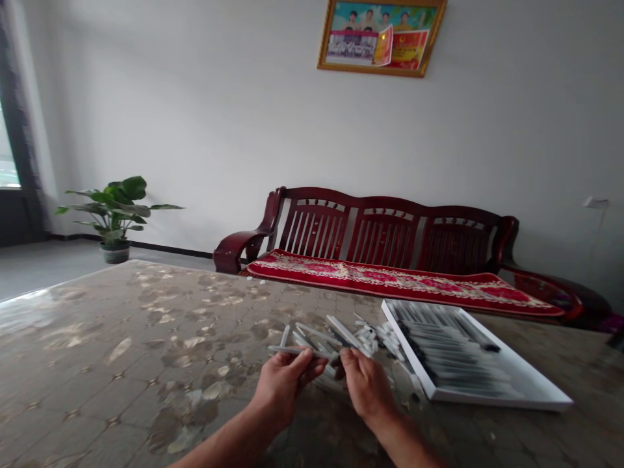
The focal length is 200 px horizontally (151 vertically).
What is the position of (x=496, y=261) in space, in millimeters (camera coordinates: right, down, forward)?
(1306, 253, 1390)

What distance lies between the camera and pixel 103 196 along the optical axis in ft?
4.738

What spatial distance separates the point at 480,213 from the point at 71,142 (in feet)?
10.361

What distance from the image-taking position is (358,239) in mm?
1471

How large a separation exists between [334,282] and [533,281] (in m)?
1.169

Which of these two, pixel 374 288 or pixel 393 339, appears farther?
pixel 374 288

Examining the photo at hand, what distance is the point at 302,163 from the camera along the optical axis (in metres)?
1.562

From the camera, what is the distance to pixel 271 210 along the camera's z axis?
1.468 m

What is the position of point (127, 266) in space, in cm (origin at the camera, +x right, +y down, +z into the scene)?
(-63.3, 14.6, 73.8)

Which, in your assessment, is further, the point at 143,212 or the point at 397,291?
the point at 143,212

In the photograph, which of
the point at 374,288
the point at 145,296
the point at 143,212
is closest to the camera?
the point at 145,296

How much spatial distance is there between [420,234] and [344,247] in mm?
555

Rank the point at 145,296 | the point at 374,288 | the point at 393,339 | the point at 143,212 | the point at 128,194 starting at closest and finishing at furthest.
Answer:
the point at 393,339 → the point at 145,296 → the point at 374,288 → the point at 143,212 → the point at 128,194

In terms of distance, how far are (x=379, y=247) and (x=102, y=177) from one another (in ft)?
7.537

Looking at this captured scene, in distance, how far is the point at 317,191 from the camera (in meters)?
1.447

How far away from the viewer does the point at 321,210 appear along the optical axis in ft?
4.873

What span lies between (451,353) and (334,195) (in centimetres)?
126.0

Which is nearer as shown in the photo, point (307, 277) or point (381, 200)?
point (307, 277)

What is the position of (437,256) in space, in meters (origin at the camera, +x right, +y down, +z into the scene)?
(0.915, 0.214, 1.449)

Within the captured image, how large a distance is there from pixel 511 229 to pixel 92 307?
6.842ft

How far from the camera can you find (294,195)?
146.5 cm

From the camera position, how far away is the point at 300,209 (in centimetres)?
149.3

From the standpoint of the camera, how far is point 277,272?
1042 millimetres
